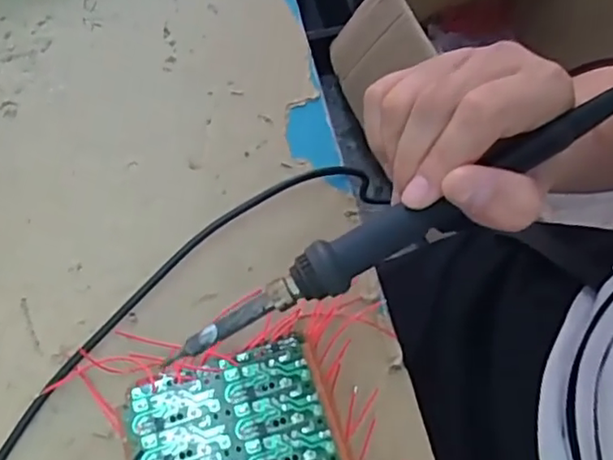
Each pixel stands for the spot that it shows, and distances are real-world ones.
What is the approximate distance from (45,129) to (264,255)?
0.159 metres

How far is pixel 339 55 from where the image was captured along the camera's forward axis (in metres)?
0.983

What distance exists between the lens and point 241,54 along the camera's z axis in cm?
37.1

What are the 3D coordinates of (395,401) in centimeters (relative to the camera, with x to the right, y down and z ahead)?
(4.4, 8.7, 33.0)

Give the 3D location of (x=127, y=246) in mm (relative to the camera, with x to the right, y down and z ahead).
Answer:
(-104, 10, 330)

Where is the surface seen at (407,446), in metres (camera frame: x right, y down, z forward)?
(0.048, 0.108, 0.327)

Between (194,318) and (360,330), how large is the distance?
9.1 centimetres

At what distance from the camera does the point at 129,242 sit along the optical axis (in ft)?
1.087

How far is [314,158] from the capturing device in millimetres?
359

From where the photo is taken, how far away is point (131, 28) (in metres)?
0.362

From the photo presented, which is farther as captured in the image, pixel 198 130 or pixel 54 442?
pixel 198 130

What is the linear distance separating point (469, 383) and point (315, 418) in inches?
8.49

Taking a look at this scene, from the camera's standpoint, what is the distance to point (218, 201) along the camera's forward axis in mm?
345

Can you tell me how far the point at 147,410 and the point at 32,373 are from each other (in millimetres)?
78

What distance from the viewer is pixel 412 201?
0.237m

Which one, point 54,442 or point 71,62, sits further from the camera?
point 71,62

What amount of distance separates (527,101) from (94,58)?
262mm

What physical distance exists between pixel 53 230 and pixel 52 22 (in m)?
0.146

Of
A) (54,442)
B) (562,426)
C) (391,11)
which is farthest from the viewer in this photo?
(391,11)

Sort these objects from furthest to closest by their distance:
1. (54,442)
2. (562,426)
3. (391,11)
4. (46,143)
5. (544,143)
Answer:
(391,11), (562,426), (46,143), (54,442), (544,143)

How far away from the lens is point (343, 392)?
32.3 cm

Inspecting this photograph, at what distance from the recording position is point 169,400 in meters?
0.280

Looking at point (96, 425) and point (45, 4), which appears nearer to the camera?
point (96, 425)
